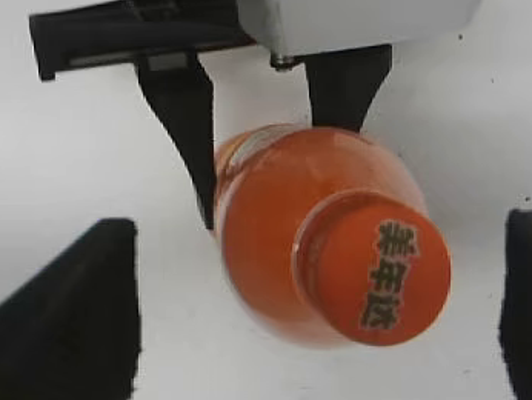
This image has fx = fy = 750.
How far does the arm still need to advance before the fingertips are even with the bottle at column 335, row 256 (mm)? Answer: 25 mm
